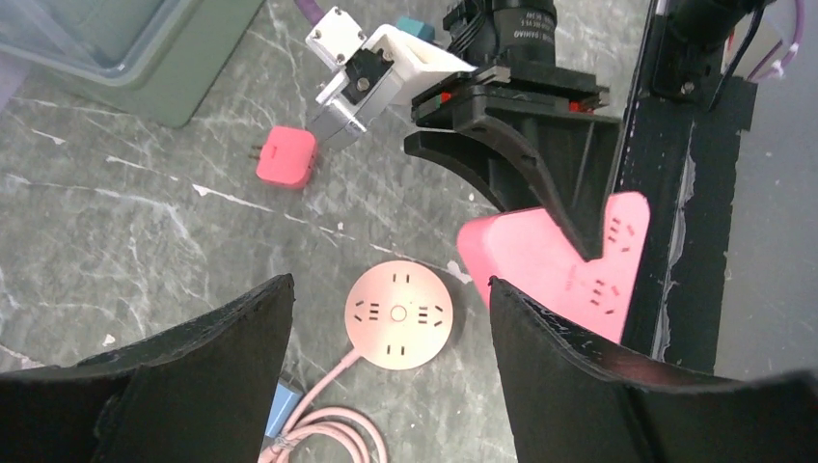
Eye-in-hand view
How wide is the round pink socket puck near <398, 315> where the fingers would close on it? ~9.9 centimetres.
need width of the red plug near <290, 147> ~6.0 centimetres.
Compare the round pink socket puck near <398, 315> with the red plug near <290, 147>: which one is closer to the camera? The round pink socket puck.
